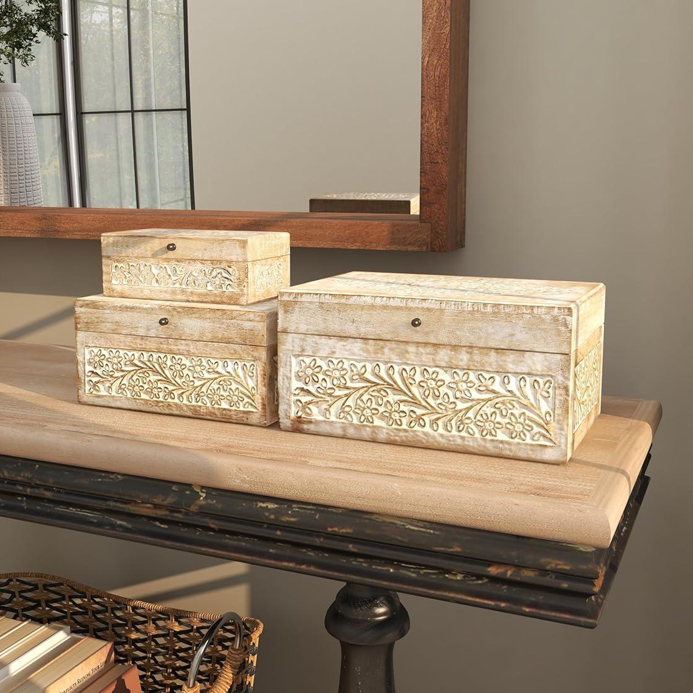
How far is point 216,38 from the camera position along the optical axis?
42.9 inches

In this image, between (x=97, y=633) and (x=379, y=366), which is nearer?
(x=379, y=366)

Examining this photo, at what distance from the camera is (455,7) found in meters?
0.96

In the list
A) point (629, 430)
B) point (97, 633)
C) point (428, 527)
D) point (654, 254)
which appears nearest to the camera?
point (428, 527)

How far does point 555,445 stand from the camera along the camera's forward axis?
0.72 meters

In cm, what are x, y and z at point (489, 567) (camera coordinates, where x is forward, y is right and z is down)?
(67, 11, 17)

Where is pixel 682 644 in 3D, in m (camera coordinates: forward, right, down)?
(1.04, 0.39, 0.35)

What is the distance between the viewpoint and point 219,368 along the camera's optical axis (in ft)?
2.75

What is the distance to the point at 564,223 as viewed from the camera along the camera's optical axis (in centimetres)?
101

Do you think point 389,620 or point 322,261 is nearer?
point 389,620

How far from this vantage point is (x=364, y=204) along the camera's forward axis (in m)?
1.06

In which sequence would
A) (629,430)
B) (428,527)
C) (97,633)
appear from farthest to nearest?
(97,633) → (629,430) → (428,527)

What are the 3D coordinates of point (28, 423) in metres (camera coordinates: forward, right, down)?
(0.84, -0.31, 0.08)

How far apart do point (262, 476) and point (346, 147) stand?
48 centimetres

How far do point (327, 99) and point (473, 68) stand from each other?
0.58 ft

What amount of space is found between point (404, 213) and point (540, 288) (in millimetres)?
291

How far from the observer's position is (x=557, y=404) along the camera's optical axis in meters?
0.71

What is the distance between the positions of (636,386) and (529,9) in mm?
445

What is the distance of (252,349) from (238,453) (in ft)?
0.37

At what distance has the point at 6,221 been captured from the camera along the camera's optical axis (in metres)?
1.23

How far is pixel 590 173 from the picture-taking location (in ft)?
3.22

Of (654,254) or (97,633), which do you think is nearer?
(654,254)

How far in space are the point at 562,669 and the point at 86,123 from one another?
0.95 m
